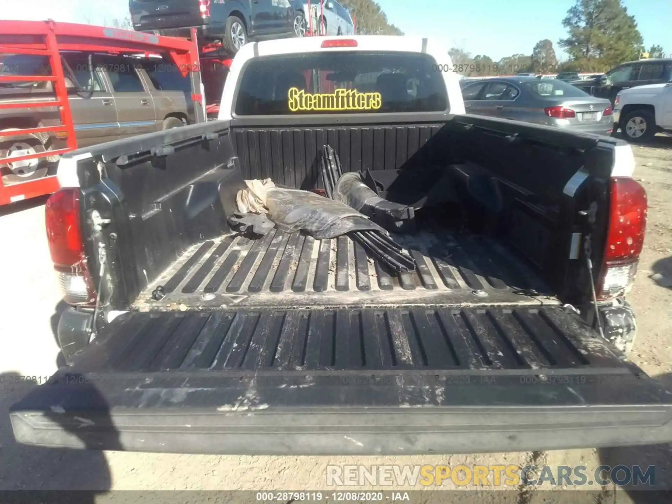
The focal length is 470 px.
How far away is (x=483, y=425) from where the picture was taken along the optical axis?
1525 mm

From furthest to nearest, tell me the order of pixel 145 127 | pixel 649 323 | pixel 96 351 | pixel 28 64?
pixel 145 127 > pixel 28 64 > pixel 649 323 > pixel 96 351

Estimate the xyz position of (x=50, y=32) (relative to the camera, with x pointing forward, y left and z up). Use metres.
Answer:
(6.57, 3.95, 3.05)

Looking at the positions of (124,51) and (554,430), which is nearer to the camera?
(554,430)

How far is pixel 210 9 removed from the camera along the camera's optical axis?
916cm

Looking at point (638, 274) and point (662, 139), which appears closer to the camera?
point (638, 274)

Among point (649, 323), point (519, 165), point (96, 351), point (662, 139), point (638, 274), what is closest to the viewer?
point (96, 351)

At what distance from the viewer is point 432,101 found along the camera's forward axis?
13.1ft

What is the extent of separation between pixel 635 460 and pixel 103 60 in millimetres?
8945

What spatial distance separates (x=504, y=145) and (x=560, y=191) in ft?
2.68

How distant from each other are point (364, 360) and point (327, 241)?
5.11 ft

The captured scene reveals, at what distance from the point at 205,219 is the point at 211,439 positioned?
1.91 metres

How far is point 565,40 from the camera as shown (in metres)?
48.6

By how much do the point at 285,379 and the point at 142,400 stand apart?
48cm

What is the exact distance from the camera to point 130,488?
90.9 inches

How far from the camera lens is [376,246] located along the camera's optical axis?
302 cm

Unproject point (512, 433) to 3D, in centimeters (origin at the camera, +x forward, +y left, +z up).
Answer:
(153, -57, -59)

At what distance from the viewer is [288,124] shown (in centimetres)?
400

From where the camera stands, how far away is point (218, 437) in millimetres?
1539

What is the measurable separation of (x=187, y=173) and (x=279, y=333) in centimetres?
156

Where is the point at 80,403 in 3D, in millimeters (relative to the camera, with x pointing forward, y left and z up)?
(1571, 847, -503)

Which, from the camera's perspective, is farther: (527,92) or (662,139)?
(662,139)

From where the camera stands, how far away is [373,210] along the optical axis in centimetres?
370
